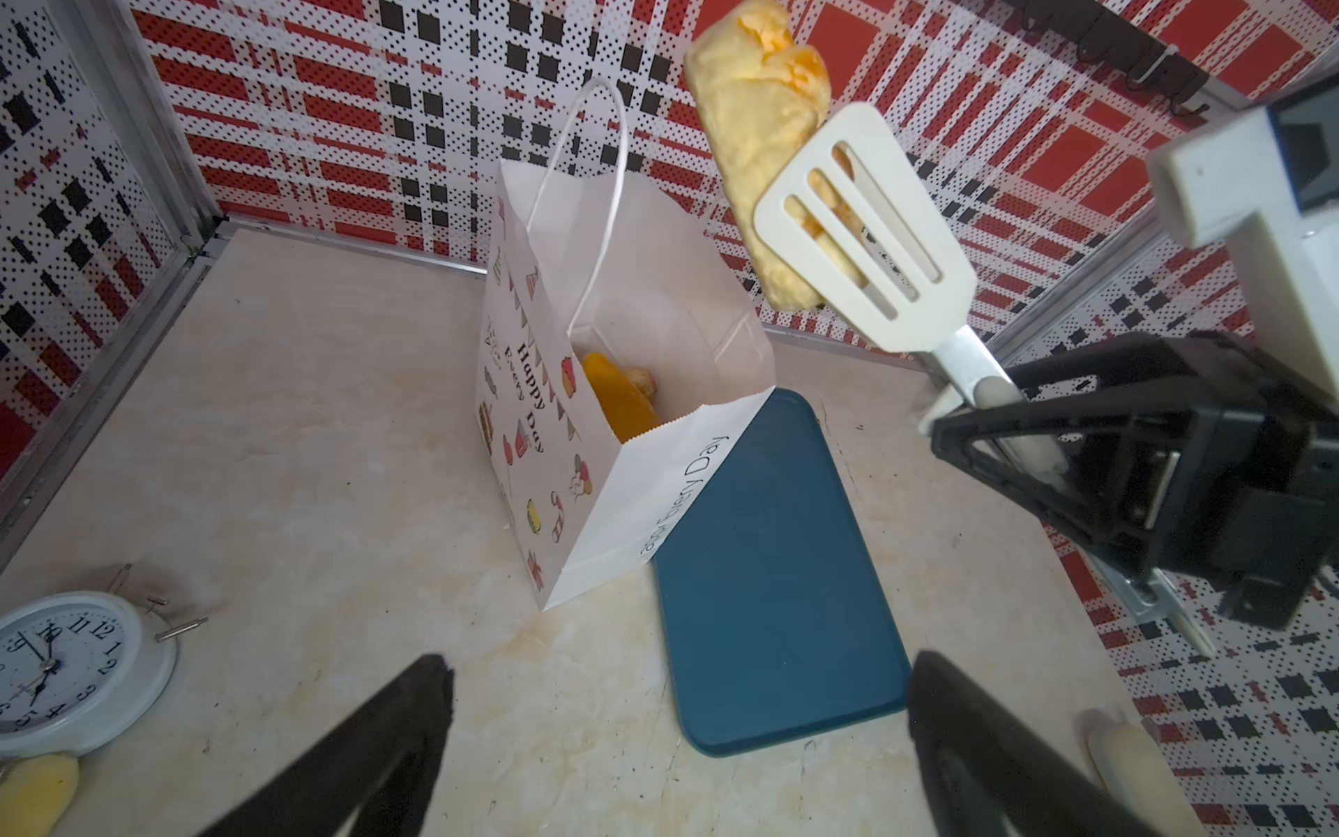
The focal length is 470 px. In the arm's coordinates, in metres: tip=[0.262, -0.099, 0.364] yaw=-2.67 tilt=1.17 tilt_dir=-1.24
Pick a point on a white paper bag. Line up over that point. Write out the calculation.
White paper bag: pixel (667, 291)
Where the gripper would land: (525, 789)
Error right in the picture ≈ 0.038 m
Error up in the picture ≈ 0.293 m
Picture right, in the arm's axes = (cos(yaw), sin(yaw)) = (cos(-2.67), sin(-2.67)) = (-0.891, -0.454)
Picture up, in the arm's axes = (-sin(yaw), cos(yaw)) = (0.454, -0.891)
Move = error right × picture right + error up × picture up = 0.038 × (-0.891, -0.454) + 0.293 × (0.454, -0.891) = (0.099, -0.278) m
New position = tip + move = (0.262, -0.099) + (0.099, -0.278) = (0.361, -0.377) m
Length of the move = √(0.099² + (-0.278)²) = 0.295 m
Lined up before the move (within 0.02 m)? 0.295 ≥ 0.02, so no
